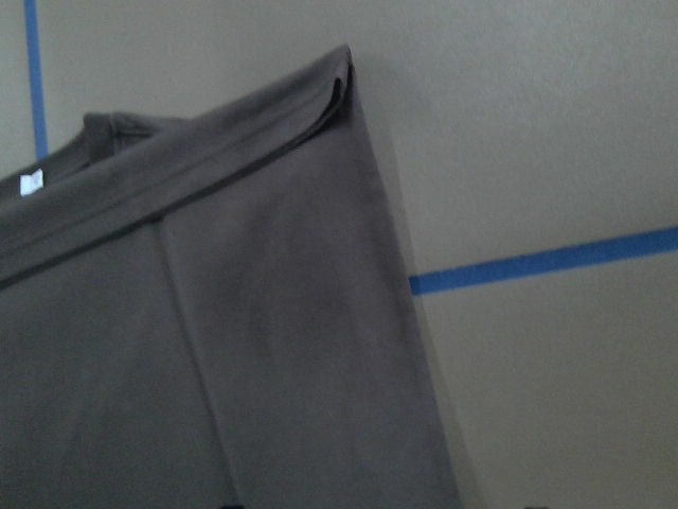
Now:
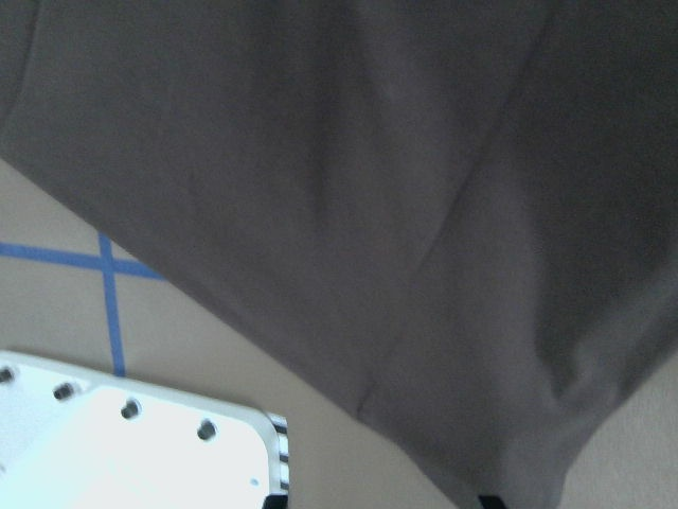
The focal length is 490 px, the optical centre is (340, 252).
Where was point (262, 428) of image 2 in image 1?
out of view
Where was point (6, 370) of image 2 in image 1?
out of view
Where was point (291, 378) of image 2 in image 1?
out of view
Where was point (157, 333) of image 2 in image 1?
out of view
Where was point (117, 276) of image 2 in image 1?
out of view
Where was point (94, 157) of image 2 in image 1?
out of view
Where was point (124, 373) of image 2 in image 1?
out of view
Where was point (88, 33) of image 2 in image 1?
out of view
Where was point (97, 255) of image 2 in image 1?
out of view
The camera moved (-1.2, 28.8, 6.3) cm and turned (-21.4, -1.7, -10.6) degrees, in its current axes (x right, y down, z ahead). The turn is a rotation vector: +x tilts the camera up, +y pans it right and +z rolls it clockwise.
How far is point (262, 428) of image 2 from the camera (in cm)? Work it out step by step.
Same point in image 1: out of view, so can't triangulate
Estimated depth ≈ 29.3 cm
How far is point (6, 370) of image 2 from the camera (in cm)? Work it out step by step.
Same point in image 1: out of view, so can't triangulate
Estimated depth ≈ 36.0 cm
